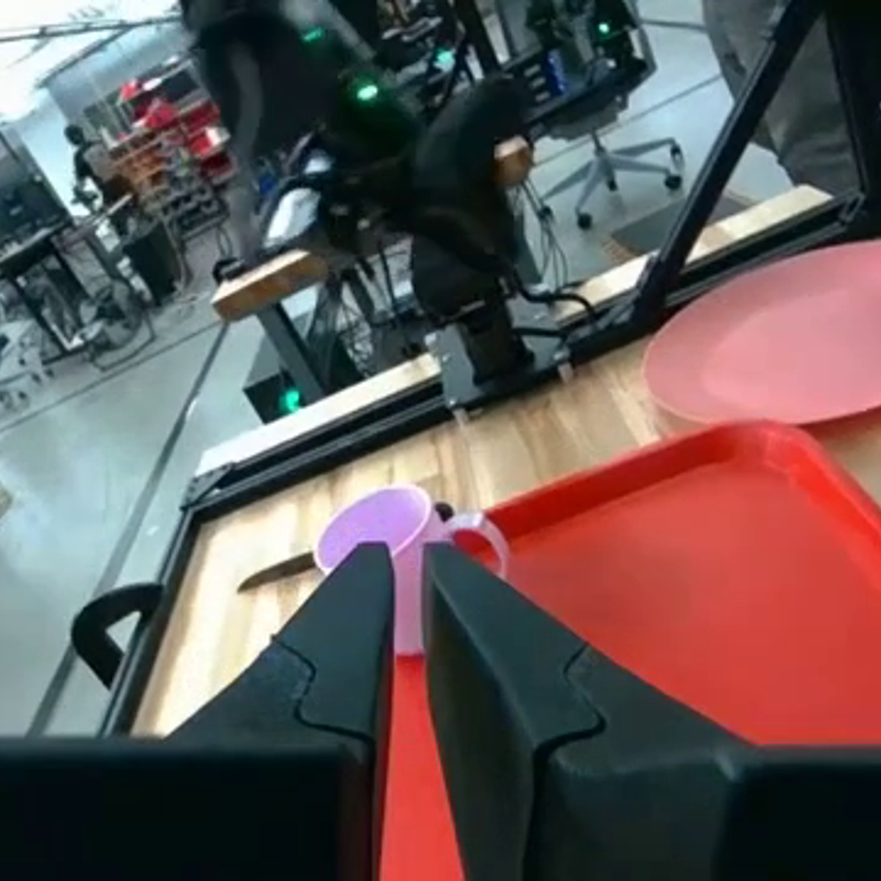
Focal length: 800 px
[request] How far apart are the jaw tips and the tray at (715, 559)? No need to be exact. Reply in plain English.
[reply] Looks like 44 cm.
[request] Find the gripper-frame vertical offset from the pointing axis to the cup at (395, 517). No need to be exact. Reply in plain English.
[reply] In the tool frame, the vertical correction needed to align with the cup at (395, 517) is 18 cm down.
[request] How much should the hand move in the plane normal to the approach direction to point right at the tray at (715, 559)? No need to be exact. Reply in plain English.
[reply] The alignment correction needed for the tray at (715, 559) in the end effector's frame is 22 cm to the right and 18 cm down.
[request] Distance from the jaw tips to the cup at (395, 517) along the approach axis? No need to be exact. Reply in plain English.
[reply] Around 40 cm forward.
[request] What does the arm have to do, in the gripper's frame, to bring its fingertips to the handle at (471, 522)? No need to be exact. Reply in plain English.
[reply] You'd move 7 cm to the right, 17 cm down and 38 cm forward.
